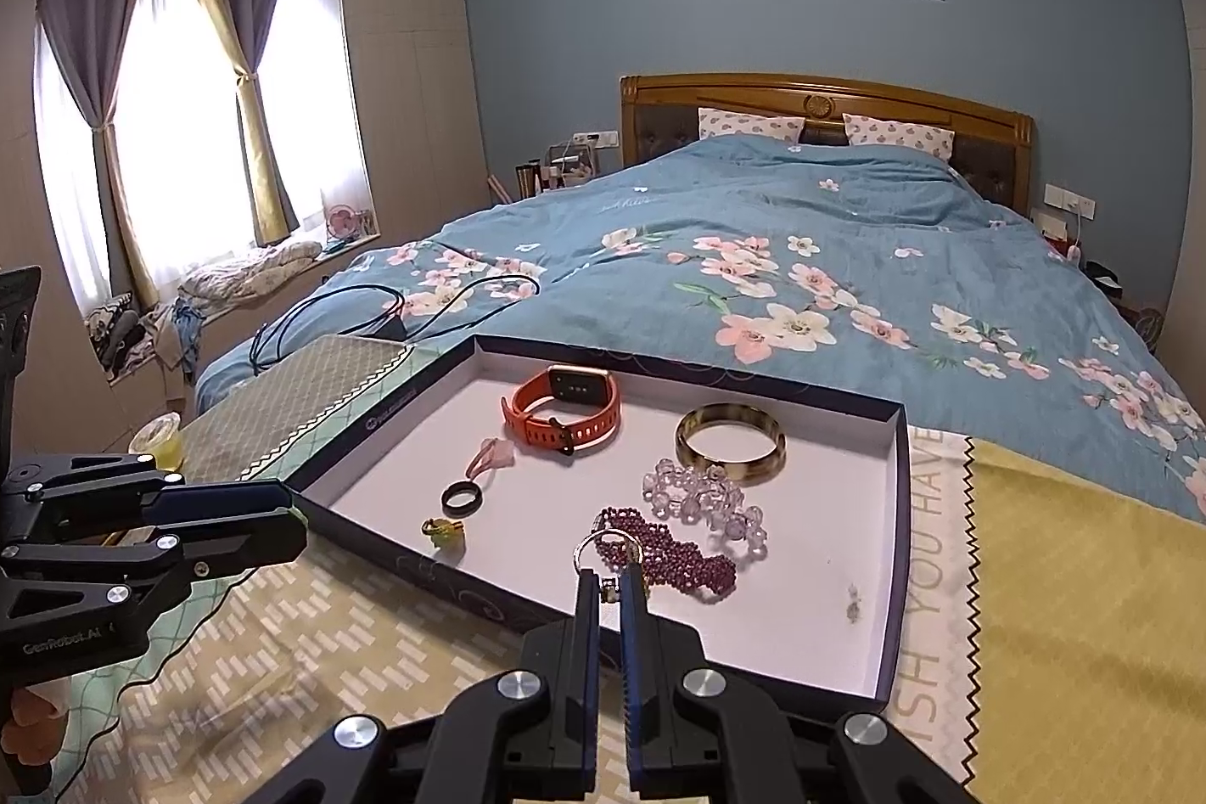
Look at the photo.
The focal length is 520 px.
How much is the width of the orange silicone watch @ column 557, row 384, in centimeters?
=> Around 7.0 centimeters, I'd say.
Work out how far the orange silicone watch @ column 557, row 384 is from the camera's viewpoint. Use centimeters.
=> 33.2 centimeters, roughly.
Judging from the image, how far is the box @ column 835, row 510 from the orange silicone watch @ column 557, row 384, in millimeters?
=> About 186 millimeters.
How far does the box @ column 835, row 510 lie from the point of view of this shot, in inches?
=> That's 9.5 inches.
